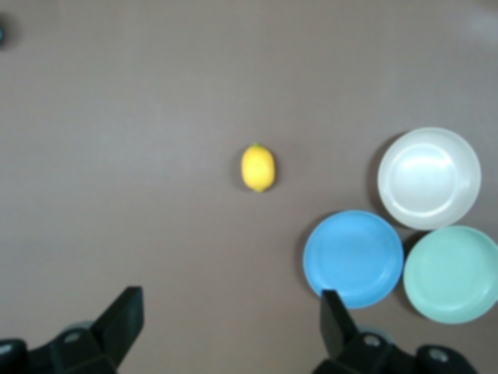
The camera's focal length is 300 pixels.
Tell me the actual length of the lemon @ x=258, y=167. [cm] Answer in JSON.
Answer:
{"answer_cm": 8.9}
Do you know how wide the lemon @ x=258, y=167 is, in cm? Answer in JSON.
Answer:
{"answer_cm": 6.2}
